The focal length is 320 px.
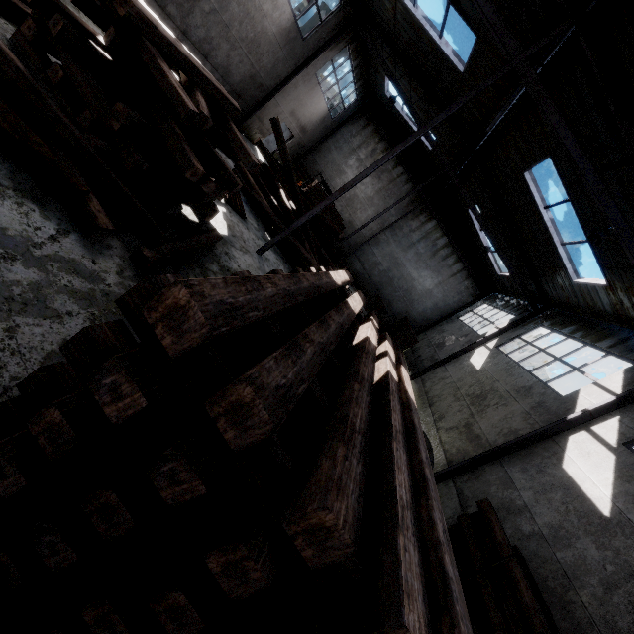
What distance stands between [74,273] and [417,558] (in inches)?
154

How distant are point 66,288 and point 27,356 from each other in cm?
88

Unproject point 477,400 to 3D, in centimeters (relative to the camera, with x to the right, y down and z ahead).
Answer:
(571, 297, 1125)

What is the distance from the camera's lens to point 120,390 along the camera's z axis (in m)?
1.37

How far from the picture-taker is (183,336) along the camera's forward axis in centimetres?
126

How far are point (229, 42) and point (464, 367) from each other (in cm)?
1623

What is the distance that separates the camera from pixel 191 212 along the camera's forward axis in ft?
21.5

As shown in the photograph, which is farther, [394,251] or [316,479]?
[394,251]

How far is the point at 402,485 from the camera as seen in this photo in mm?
2152

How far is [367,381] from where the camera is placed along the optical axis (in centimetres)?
286

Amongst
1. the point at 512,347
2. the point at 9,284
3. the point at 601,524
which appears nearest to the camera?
the point at 9,284

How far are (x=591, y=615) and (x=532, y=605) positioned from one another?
1.51 m

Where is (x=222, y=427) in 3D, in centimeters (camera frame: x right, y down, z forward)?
(-39, 45, 130)

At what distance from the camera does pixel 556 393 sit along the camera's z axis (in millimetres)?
9312

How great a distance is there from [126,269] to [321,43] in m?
16.3

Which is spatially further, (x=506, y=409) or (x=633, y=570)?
(x=506, y=409)

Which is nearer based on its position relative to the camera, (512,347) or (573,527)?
(573,527)

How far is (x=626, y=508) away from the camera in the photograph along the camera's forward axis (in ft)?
18.1

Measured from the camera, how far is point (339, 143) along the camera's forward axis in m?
23.0

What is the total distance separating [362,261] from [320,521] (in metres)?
23.5

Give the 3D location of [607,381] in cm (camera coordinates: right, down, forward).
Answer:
(777, 173, 847)

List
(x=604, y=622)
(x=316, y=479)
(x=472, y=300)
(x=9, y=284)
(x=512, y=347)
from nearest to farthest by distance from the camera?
1. (x=316, y=479)
2. (x=9, y=284)
3. (x=604, y=622)
4. (x=472, y=300)
5. (x=512, y=347)

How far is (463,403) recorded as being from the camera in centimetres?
1164
